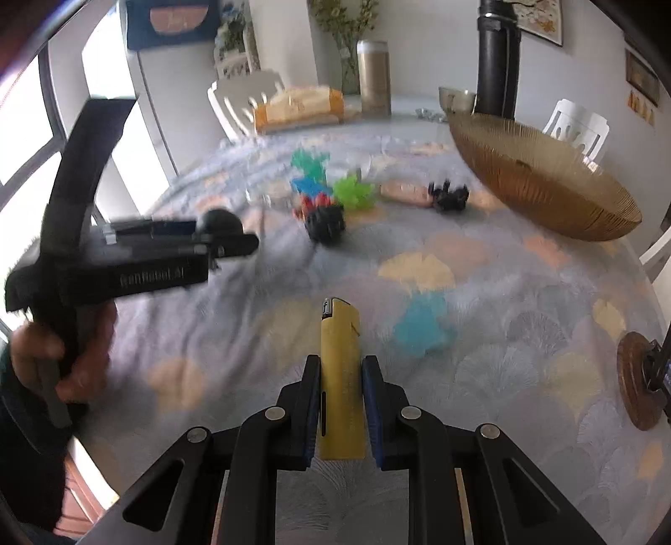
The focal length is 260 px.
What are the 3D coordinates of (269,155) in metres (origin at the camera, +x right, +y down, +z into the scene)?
(-0.109, -0.227, 0.357)

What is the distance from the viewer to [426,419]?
0.071 meters

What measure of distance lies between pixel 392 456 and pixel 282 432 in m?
0.034

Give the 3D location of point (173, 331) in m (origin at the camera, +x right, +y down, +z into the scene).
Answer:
(-0.125, 0.026, 0.166)

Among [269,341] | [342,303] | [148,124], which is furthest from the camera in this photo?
[148,124]

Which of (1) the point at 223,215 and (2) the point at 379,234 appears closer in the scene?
(1) the point at 223,215

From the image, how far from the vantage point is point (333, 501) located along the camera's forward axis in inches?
3.82

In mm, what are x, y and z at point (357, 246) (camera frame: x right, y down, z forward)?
(15, -41, 203)

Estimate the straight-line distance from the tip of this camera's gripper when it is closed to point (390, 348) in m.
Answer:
0.035

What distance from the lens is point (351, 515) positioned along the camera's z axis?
0.091 m

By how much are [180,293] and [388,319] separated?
0.169m

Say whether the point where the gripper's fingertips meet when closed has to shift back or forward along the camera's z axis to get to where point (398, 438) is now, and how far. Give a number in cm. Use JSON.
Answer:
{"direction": "back", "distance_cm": 6.1}

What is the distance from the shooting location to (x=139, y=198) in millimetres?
992

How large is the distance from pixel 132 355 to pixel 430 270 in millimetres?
243

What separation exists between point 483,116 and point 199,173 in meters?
0.460

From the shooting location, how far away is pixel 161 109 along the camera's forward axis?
2.097 ft

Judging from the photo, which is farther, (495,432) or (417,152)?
(417,152)

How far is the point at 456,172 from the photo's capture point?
0.279 meters

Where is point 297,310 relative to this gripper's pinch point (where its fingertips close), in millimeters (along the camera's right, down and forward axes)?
(-28, -28, 40)

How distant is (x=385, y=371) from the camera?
0.454 ft

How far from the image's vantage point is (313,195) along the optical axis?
240mm

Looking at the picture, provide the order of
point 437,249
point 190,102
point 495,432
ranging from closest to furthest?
1. point 495,432
2. point 437,249
3. point 190,102

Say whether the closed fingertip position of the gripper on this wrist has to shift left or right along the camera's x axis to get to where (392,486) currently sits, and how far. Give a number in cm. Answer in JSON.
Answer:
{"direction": "right", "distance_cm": 2.5}

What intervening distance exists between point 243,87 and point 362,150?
0.593m

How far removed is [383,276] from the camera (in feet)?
0.595

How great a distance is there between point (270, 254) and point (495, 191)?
0.222 m

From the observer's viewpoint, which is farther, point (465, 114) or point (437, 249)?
point (465, 114)
